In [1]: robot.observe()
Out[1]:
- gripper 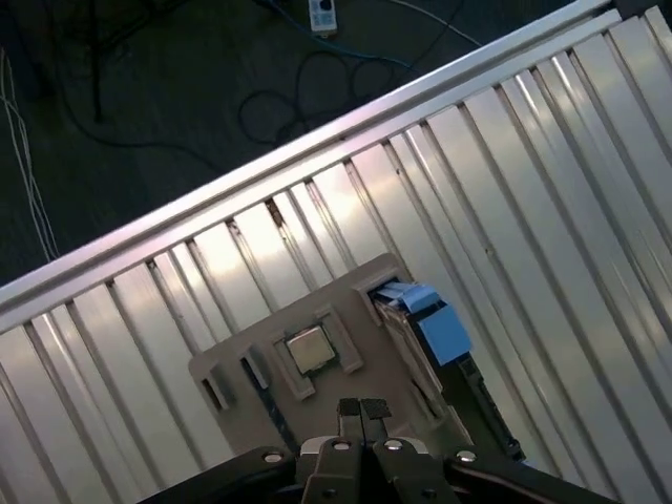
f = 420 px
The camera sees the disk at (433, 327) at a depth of 8.6 inches.
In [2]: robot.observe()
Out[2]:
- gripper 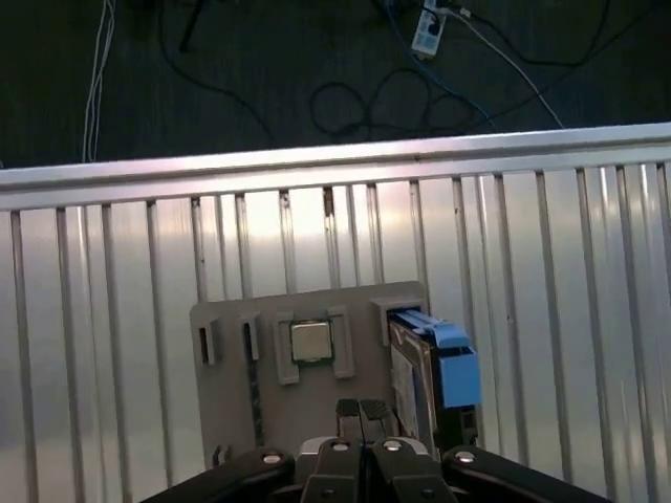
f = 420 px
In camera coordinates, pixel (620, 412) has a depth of 15.1 inches.
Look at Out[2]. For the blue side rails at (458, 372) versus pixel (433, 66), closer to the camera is the blue side rails at (458, 372).
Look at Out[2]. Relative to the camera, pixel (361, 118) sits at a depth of 48.6 inches.
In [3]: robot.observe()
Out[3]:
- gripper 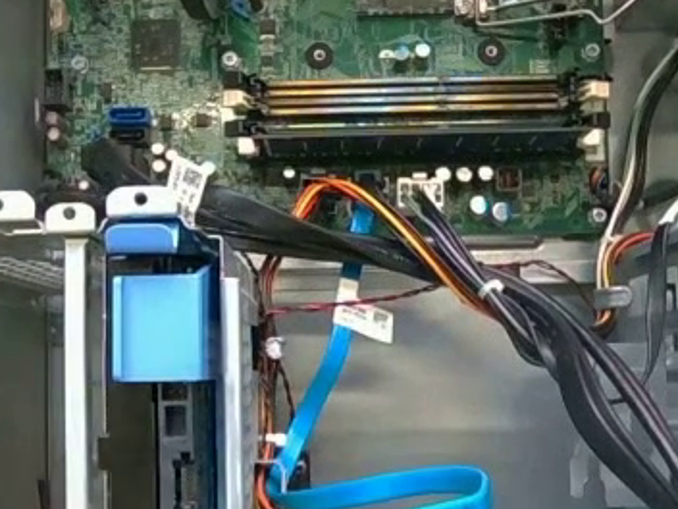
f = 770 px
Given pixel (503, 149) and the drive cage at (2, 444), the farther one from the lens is pixel (503, 149).
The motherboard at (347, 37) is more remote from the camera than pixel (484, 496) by 6.3 inches.
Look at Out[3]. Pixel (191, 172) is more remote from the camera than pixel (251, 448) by 1.5 inches.
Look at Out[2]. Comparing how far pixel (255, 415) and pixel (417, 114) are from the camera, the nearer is pixel (255, 415).
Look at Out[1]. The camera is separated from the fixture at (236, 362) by 14.3 inches.
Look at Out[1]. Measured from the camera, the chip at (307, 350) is 13.9 inches away.
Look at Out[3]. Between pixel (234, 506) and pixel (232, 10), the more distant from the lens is pixel (232, 10).
